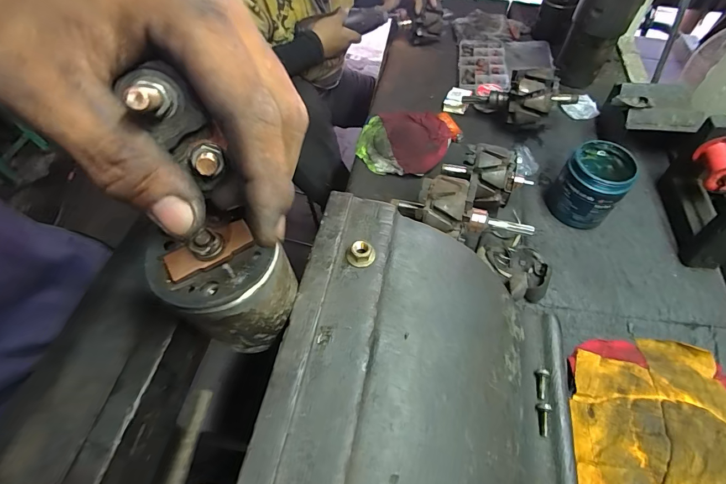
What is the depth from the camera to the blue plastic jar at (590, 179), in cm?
55.1
